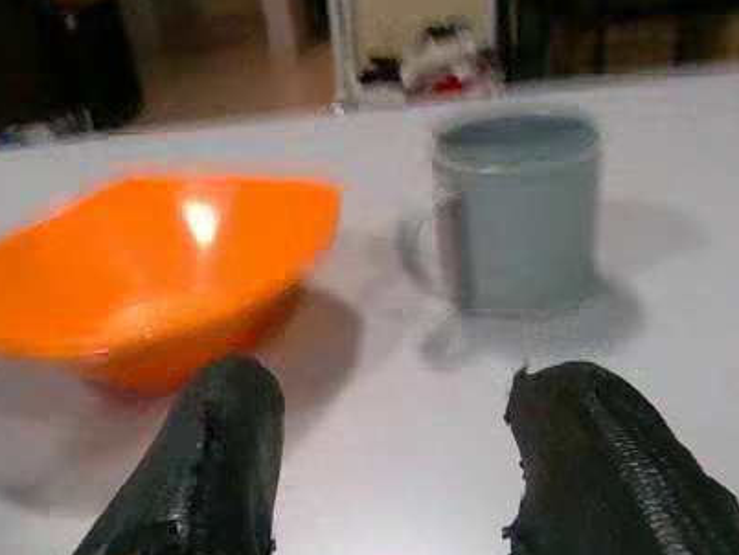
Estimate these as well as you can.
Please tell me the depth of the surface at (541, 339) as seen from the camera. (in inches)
Its depth is about 13.4 inches.

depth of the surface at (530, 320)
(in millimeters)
About 345 millimeters.

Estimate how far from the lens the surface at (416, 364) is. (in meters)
The surface at (416, 364) sits about 0.336 meters away.

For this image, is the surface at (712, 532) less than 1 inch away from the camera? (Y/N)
N

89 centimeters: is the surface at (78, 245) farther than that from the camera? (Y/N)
N

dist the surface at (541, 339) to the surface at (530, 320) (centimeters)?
Just about 1.0 centimeters.

